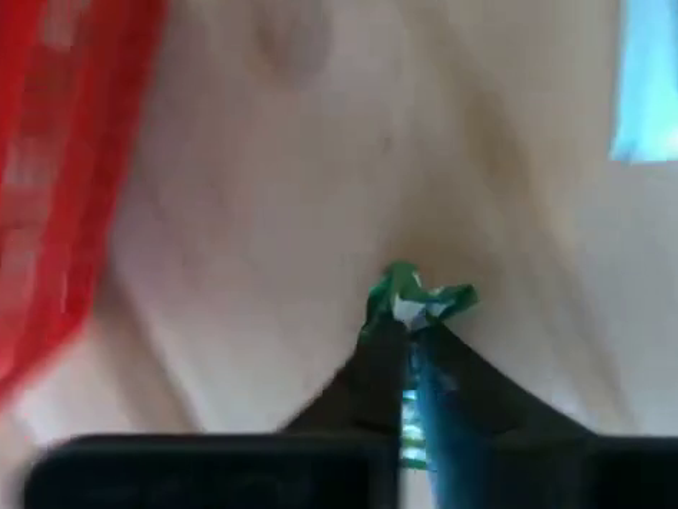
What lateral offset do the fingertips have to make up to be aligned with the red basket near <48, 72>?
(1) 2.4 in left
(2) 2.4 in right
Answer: 1
